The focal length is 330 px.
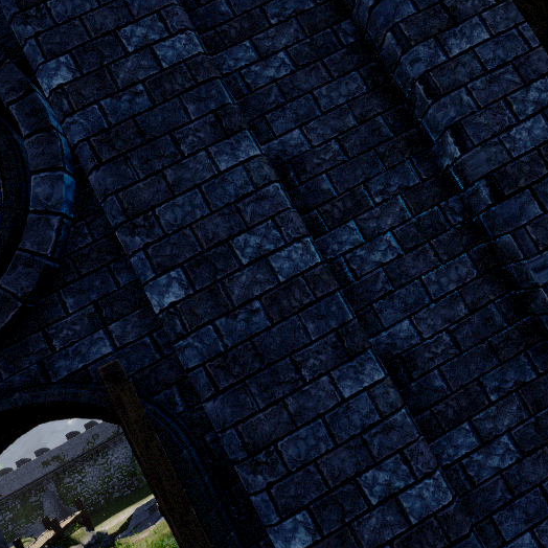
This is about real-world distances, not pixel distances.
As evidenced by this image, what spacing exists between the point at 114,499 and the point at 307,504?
57.8 m

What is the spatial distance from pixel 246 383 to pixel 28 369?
60.0 inches

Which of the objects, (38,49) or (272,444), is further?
(38,49)

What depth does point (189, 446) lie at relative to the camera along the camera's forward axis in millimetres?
2099

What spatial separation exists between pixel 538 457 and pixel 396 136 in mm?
2309

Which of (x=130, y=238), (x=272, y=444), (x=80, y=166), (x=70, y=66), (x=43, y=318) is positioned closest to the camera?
(x=272, y=444)

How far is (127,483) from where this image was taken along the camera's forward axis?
152 ft

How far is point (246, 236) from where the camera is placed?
1966mm

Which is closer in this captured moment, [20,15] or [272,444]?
[272,444]

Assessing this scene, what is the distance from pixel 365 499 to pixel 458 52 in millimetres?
2711

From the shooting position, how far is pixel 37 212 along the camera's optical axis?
232cm

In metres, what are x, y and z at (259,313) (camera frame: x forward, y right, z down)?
(1.89, -0.08, 0.23)

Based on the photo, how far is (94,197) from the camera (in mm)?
2453

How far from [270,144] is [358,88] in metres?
0.75

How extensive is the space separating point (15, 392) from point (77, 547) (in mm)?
31162

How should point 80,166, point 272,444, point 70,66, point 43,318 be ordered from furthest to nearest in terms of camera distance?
point 80,166 > point 43,318 > point 70,66 > point 272,444

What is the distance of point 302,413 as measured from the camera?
1800mm

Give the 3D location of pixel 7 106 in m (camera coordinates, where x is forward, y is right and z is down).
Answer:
(2.46, -1.80, -1.13)

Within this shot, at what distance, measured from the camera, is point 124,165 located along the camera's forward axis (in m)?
2.06

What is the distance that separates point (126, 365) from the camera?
226 cm

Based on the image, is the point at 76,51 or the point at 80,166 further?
the point at 80,166

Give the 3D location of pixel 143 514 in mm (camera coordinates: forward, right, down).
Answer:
(65879, -25620, 47666)

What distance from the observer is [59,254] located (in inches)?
92.7
